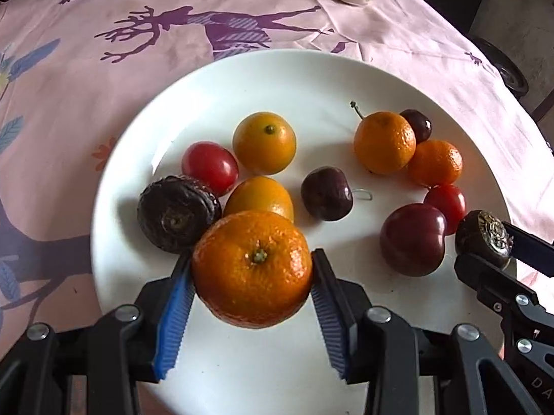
**What's the distance to the white plate near (264, 394) from the camera position? [millimeters]**
The photo places the white plate near (264, 394) at a depth of 119 mm.

**How much jaw opening does the orange fruit near (252, 267) require? [millimeters]**
The orange fruit near (252, 267) is roughly 42 mm across.

**The tangerine near (435, 164) vs the orange fruit near (252, 267), which is nearer the lens?**
Between the tangerine near (435, 164) and the orange fruit near (252, 267), the one closer to the camera is the orange fruit.

